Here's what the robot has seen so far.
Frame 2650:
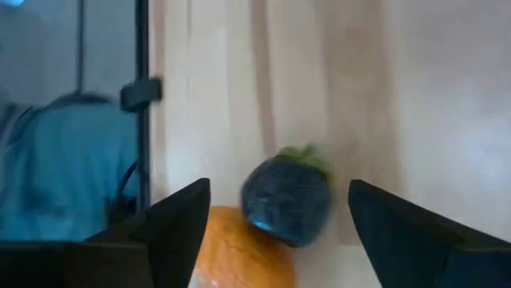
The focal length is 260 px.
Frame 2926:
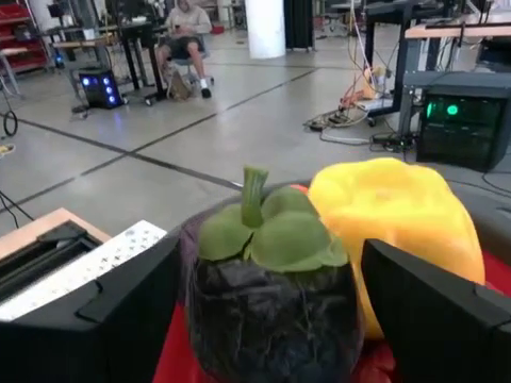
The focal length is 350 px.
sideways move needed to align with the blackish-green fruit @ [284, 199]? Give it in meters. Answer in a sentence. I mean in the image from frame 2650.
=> The horizontal offset in the image from the tool tip to the blackish-green fruit @ [284, 199] is 0.006 meters right.
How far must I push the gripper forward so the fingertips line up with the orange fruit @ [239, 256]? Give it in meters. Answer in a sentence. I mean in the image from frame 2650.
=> The approach-axis offset between the TCP and the orange fruit @ [239, 256] is 0.032 meters.
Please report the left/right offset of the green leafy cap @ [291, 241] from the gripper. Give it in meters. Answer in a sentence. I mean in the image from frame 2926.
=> The TCP must translate sideways to align with the green leafy cap @ [291, 241], by 0.003 meters right.
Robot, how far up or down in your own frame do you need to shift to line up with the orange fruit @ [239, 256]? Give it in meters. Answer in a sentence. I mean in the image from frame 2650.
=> In the end effector frame, the vertical misalignment between the approach axis and the orange fruit @ [239, 256] is 0.066 meters down.
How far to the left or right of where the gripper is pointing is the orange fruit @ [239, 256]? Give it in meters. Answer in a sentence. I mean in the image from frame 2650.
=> To line the gripper up with the orange fruit @ [239, 256], it needs to move 0.021 meters left.
